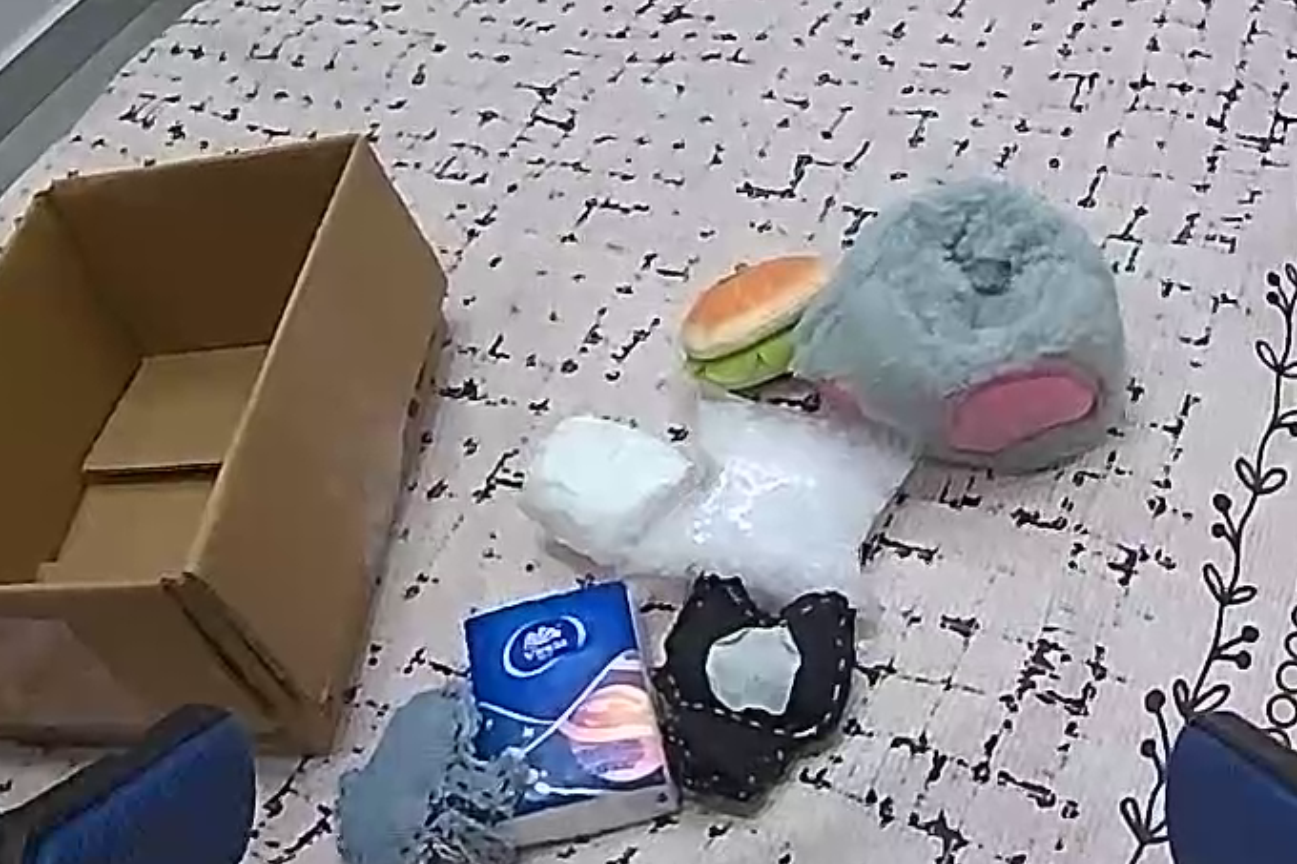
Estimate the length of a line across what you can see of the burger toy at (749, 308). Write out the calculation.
Real span ≈ 4.8 cm
Edges: (718, 387), (770, 258)
Span in the image = sqrt((770 - 718)^2 + (387 - 258)^2) = 139 px
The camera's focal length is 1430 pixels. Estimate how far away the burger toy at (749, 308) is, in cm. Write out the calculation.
Distance from the camera = focal length * real span / span in the image = 1430 * 4.8 / 139 = 49.4 cm
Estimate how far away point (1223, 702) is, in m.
0.380
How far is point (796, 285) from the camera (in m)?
0.466
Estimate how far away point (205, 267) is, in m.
0.538
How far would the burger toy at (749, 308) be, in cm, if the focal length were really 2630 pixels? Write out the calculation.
Distance from the camera = focal length * real span / span in the image = 2630 * 4.8 / 139 = 90.8 cm
